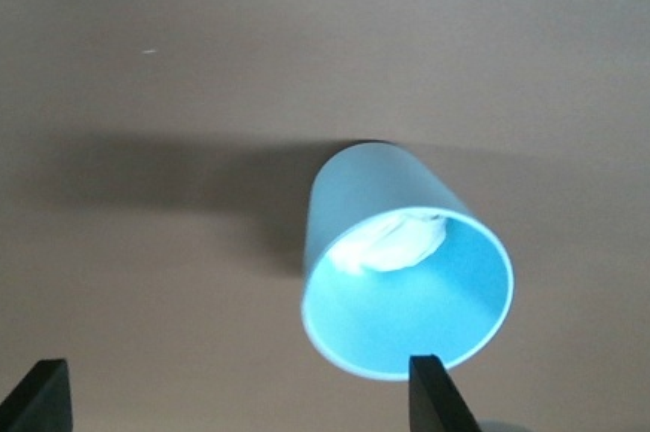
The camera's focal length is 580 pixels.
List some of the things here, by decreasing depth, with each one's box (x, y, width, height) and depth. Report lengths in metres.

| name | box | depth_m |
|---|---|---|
| light blue cup | [301, 143, 212, 237] | 0.265 |
| crumpled white tissue | [328, 210, 119, 64] | 0.260 |

